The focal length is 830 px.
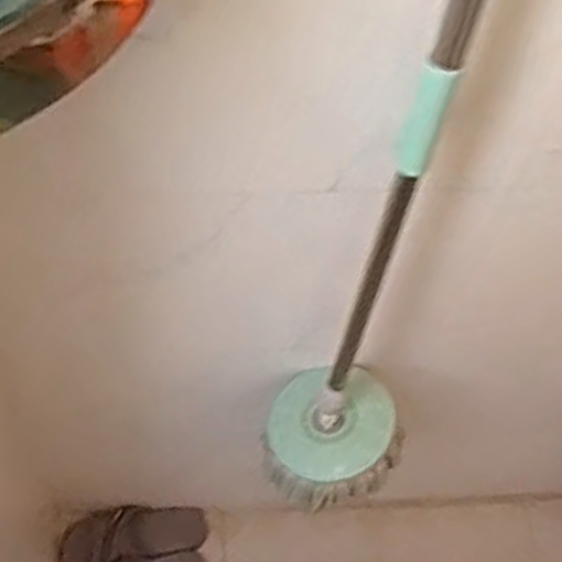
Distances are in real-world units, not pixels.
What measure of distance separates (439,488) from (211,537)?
46.9cm

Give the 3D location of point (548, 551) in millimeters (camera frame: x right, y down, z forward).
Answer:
(512, 521, 1552)

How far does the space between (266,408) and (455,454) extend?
649mm

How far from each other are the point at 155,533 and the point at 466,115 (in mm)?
1010

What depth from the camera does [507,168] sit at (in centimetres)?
79.5

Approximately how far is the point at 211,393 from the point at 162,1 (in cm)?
57.1

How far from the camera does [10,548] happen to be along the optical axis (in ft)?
4.286

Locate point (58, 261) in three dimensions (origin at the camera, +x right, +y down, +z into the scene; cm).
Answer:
(-24.1, -1.8, 89.5)

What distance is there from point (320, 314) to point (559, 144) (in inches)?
13.20

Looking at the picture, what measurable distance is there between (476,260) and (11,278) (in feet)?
1.662

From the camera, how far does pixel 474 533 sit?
1.580 m

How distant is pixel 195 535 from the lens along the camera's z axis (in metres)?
1.477

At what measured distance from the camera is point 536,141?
2.516 ft

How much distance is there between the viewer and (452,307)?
3.361 feet

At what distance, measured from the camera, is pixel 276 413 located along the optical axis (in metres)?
1.058

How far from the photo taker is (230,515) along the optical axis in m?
1.495

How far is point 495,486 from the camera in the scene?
5.210 feet

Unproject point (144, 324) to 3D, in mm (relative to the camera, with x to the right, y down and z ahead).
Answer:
(-156, 52, 941)
